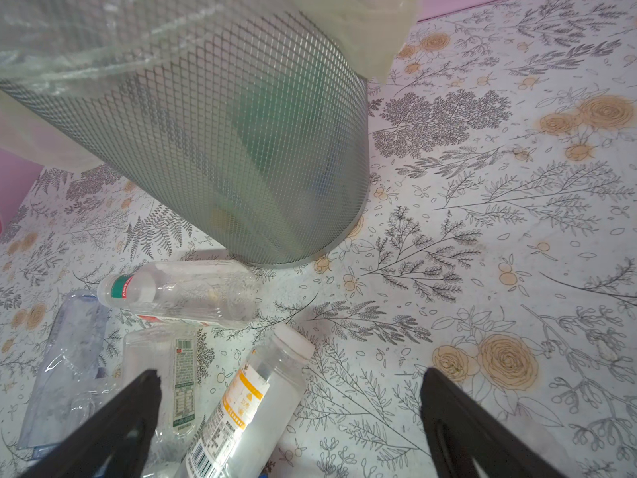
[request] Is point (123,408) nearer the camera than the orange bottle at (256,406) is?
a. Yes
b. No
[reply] a.
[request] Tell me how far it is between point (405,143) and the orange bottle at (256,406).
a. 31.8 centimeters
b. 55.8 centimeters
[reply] a.
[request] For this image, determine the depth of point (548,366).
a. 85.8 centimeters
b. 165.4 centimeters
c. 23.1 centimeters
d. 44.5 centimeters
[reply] c.
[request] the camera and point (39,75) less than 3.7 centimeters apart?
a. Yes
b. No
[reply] b.
